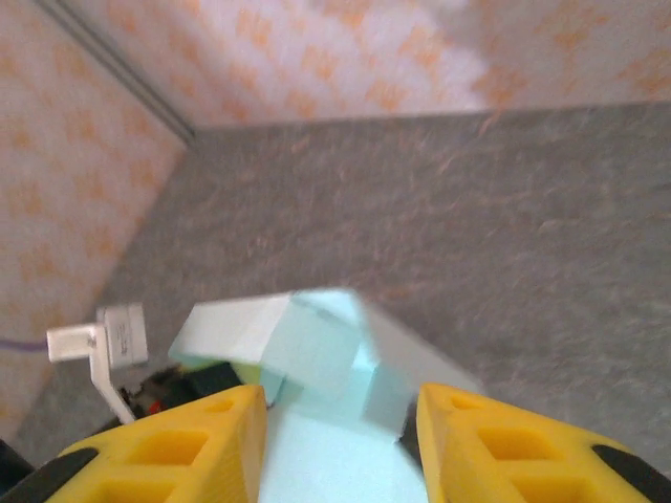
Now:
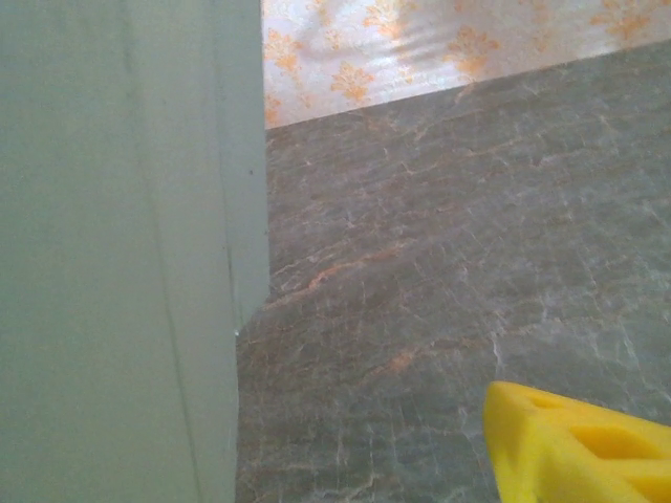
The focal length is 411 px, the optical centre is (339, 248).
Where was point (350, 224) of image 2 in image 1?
[375, 255]
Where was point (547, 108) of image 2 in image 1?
[560, 162]
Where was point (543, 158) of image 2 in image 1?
[544, 222]
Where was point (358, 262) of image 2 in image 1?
[379, 295]
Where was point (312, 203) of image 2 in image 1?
[344, 224]
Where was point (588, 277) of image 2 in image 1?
[553, 350]
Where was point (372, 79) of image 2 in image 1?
[406, 93]
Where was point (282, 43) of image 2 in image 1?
[320, 57]
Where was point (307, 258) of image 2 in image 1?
[339, 281]
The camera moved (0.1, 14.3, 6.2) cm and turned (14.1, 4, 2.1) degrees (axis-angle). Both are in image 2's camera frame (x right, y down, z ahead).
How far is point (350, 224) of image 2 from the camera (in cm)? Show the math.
Same point in image 1: (375, 255)
Lens distortion: small
Corrected for the turn = (375, 255) rotated by (-14.1, -4, -2.1) degrees = (349, 358)
Shift in y = 358 − 224 = 134 px
Pixels from centre = 358 − 248 = 110 px
Depth = (focal length × move down − pixels from centre × move ahead) ÷ shift = (411 × 14.3 − 110 × 6.2) ÷ 134 = (5877.3 − 682) ÷ 134 = 5195.3 ÷ 134 = 38.8 cm
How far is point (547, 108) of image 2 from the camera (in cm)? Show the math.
Same point in image 1: (560, 162)
Lens distortion: small
Corrected for the turn = (560, 162) rotated by (-14.1, -4, -2.1) degrees = (519, 258)
Shift in y = 258 − 108 = 150 px
Pixels from centre = 258 − 248 = 10 px
Depth = (focal length × move down − pixels from centre × move ahead) ÷ shift = (411 × 14.3 − 10 × 6.2) ÷ 150 = (5877.3 − 62) ÷ 150 = 5815.3 ÷ 150 = 38.8 cm
